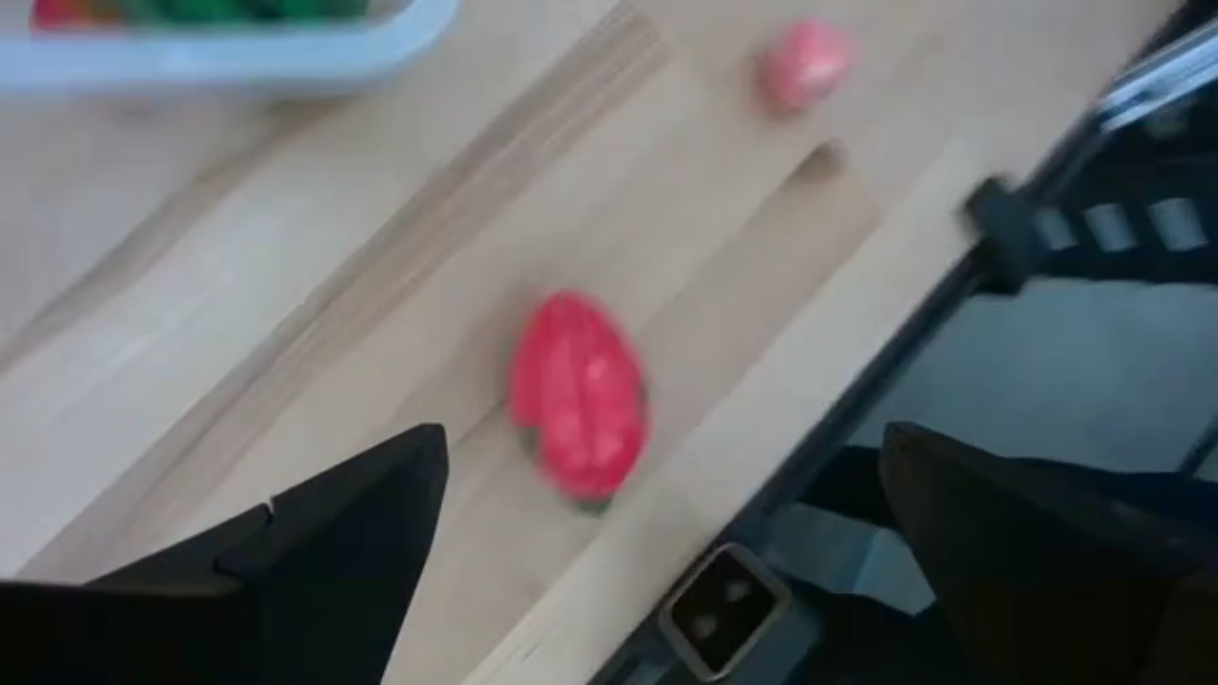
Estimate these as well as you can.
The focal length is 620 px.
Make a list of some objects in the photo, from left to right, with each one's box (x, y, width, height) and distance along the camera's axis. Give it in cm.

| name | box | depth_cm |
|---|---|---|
| white plastic tray | [0, 0, 461, 95] | 12.2 |
| red toy strawberry | [508, 291, 141, 217] | 19.2 |
| small pink toy | [761, 19, 92, 93] | 22.0 |

